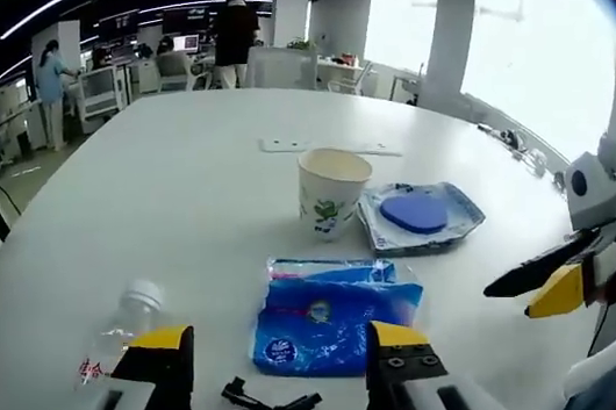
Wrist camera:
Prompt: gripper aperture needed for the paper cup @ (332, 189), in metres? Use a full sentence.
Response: The physical width of the paper cup @ (332, 189) comes out to 0.06 m.

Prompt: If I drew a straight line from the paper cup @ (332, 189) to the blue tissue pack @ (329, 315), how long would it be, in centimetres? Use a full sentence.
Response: As the crow flies, the paper cup @ (332, 189) to the blue tissue pack @ (329, 315) is 11 cm.

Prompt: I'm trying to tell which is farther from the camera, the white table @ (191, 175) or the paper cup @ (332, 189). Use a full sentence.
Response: In terms of distance to the camera, between the white table @ (191, 175) and the paper cup @ (332, 189) the larger belongs to the white table.

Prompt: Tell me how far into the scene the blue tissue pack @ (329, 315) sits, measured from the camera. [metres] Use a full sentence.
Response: From the lens, the blue tissue pack @ (329, 315) is about 0.18 m away.

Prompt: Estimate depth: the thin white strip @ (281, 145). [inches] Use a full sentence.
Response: Measured from the camera, the thin white strip @ (281, 145) is 17 in away.

